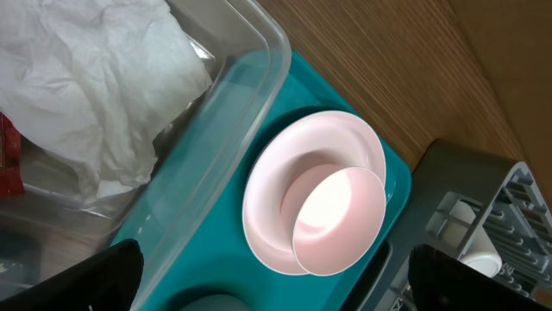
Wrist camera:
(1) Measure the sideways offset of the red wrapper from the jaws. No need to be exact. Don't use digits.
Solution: left six inches
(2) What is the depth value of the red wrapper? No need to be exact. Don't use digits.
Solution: six inches
